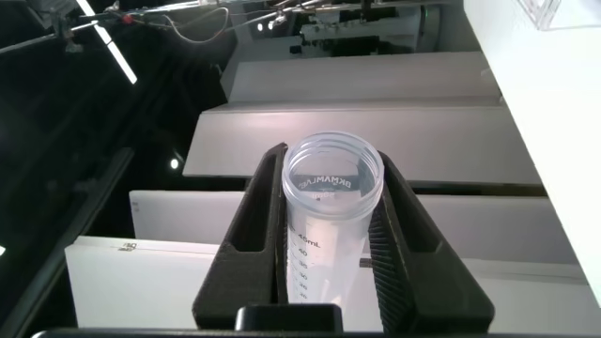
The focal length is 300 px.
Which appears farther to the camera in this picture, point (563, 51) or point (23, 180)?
point (23, 180)

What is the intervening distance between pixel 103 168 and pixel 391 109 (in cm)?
241.3

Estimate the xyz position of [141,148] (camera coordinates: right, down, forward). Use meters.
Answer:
(-1.482, -0.184, 2.921)

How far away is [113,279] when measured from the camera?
35.61 inches

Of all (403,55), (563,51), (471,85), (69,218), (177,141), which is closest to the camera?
(563,51)

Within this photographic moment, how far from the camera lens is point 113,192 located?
8.092 ft

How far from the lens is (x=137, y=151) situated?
2.87m

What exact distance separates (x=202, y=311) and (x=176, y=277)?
2.942 feet

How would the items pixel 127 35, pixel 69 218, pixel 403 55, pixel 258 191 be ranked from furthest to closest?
pixel 127 35
pixel 69 218
pixel 403 55
pixel 258 191

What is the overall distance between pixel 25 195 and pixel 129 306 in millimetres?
1861

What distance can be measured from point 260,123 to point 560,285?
1.37 meters

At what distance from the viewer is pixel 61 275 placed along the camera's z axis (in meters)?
1.97

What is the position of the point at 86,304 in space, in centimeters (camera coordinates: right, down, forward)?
(-64.7, 42.6, 93.5)

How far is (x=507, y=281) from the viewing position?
670mm

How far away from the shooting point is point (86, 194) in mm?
2479

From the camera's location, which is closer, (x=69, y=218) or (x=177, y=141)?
(x=69, y=218)

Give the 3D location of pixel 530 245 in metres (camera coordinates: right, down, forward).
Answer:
(0.703, 0.232, 0.896)

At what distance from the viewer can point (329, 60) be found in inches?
86.70

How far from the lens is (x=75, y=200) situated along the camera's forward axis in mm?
2393

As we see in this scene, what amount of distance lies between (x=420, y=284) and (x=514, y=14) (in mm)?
453

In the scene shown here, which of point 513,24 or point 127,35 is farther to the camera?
point 127,35

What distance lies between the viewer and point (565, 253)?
34.63 inches

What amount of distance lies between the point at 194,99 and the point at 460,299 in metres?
3.78
